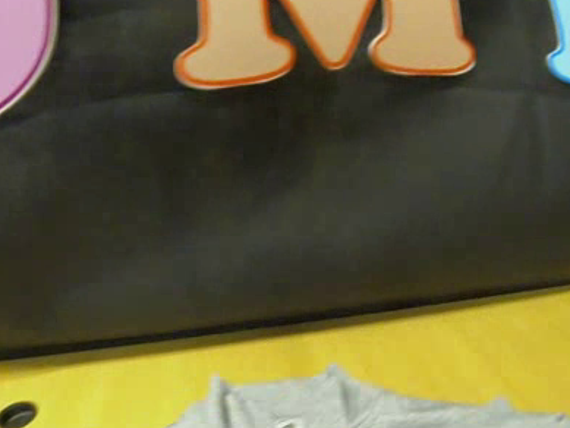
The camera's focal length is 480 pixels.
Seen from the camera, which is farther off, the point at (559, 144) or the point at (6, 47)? the point at (559, 144)
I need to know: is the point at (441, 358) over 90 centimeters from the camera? no
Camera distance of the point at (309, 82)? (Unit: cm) around 47.5 centimeters
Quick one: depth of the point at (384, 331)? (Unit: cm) around 51.3 centimeters
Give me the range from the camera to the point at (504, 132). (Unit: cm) around 52.1 centimeters
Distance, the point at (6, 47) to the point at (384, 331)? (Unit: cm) around 53.6 centimeters
